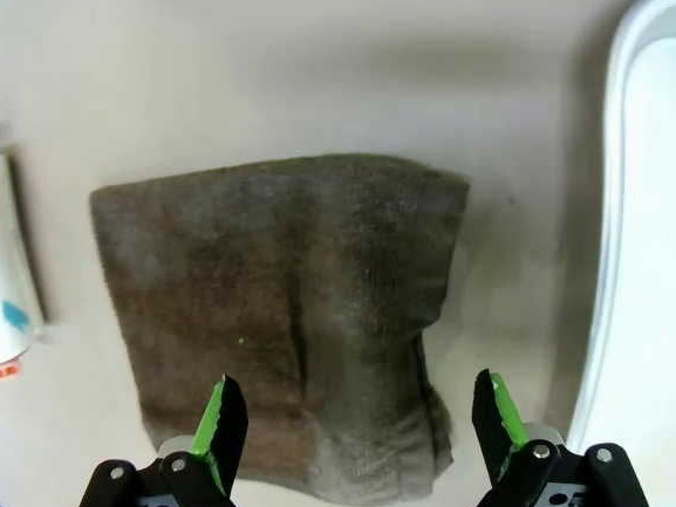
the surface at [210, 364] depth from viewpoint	18.1 cm
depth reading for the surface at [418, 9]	12.8 cm
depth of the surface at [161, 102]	15.6 cm
